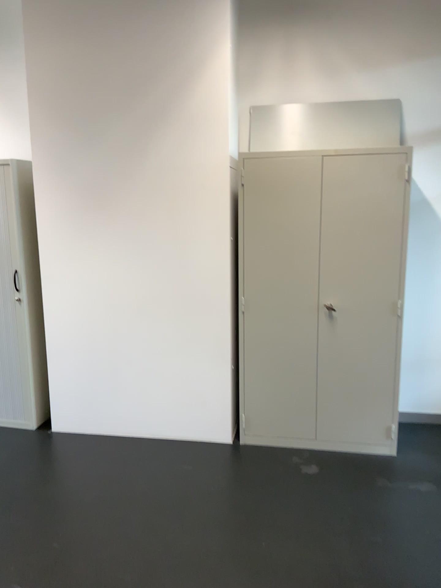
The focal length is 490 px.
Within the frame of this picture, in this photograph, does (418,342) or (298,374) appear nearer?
(298,374)

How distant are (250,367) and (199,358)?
1.12ft

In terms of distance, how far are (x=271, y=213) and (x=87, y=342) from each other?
5.00 feet

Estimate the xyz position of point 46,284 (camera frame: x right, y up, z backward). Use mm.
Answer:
(-1184, 19, -3336)

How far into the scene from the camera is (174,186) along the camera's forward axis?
3.08 metres

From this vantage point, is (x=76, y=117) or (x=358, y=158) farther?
(x=76, y=117)

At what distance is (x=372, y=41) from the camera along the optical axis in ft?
10.5

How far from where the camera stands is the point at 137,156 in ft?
10.1

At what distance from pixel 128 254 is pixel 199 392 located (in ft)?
3.40

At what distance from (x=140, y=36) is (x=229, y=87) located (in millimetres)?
623

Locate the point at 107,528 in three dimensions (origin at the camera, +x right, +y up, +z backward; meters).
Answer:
(-0.55, -1.19, -2.42)

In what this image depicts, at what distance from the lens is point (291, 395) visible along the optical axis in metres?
3.16

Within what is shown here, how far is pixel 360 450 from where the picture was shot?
3.14 m

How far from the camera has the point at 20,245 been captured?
333cm

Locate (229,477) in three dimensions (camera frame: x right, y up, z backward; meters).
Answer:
(0.06, -1.11, -2.86)

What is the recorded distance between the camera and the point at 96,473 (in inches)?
115

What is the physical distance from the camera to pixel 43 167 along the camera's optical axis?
126 inches

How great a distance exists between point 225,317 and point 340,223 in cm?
93

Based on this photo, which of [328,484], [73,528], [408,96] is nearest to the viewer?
[73,528]

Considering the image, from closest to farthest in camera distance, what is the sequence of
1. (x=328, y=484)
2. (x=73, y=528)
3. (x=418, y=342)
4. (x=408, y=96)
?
1. (x=73, y=528)
2. (x=328, y=484)
3. (x=408, y=96)
4. (x=418, y=342)

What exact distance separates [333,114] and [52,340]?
2.45 m

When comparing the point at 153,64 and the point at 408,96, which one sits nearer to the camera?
the point at 153,64

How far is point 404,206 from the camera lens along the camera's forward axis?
2.84 metres
